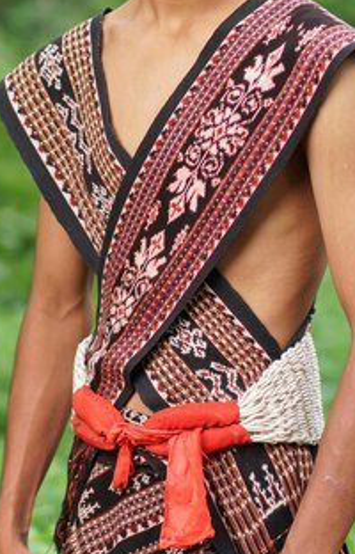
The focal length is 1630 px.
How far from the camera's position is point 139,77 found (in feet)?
7.18

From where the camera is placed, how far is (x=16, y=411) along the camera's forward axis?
2.42 meters

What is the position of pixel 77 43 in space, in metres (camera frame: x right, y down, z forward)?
(-0.14, -0.33, 2.28)

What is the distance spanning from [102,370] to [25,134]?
36 cm

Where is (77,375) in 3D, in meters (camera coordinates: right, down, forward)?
(-0.14, 0.14, 2.28)

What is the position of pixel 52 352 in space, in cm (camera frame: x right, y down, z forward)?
(-19, 11, 243)

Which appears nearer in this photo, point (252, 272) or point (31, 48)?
point (252, 272)

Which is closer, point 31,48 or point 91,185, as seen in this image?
point 91,185

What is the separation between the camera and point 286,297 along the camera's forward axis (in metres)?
2.13

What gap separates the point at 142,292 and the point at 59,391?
36 centimetres

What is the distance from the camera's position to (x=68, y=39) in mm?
2299

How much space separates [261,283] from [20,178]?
8.87 m

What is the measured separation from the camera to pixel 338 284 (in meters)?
2.02

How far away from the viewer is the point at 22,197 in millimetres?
10732

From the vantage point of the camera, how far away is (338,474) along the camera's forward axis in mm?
1987

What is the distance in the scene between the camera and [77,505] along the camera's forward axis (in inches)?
88.9

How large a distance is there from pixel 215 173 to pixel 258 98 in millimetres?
110

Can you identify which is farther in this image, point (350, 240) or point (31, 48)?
point (31, 48)

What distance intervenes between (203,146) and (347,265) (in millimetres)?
251

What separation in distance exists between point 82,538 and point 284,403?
0.35 meters

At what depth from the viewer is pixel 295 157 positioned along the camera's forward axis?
2090 mm
